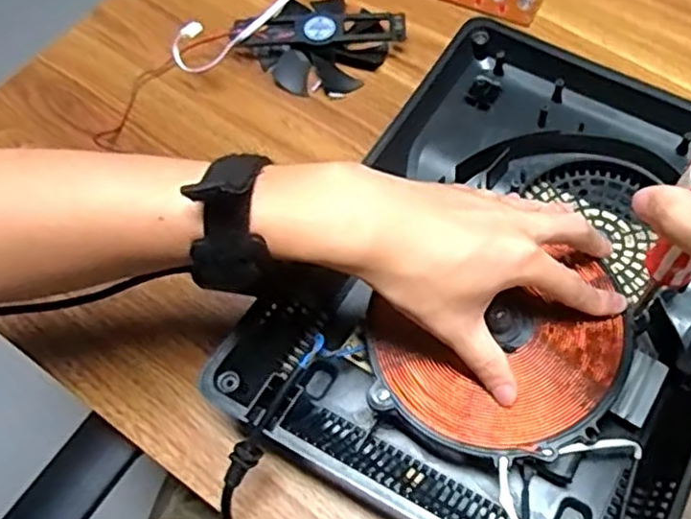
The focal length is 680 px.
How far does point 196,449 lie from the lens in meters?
0.449

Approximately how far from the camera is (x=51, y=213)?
330 mm

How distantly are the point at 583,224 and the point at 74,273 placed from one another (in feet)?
0.874

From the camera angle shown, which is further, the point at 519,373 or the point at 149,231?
the point at 519,373

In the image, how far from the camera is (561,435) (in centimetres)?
36.3

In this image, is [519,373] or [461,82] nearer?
[519,373]

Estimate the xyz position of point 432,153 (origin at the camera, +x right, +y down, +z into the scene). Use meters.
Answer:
(0.064, -0.077, 0.491)

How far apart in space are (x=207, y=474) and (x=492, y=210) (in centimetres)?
24.5

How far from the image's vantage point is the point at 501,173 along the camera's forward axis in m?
0.477

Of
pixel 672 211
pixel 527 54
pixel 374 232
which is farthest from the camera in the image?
pixel 527 54

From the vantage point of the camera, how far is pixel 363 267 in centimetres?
33.2

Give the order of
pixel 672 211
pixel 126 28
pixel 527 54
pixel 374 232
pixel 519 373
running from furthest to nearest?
pixel 126 28, pixel 527 54, pixel 519 373, pixel 374 232, pixel 672 211

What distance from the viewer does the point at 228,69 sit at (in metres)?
0.603

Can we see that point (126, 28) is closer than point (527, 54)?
No

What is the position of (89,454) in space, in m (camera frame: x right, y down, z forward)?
(-0.189, 0.148, 0.546)

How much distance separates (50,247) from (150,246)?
0.043 metres

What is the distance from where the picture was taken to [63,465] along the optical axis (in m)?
0.546

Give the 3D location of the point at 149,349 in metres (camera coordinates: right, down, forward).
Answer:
(-0.131, 0.062, 0.490)

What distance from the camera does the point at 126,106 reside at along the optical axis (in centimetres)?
59.8

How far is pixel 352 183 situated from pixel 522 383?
0.152 m

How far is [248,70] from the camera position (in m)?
0.602

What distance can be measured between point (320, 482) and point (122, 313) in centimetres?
18.9

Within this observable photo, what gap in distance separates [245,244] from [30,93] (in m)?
0.383
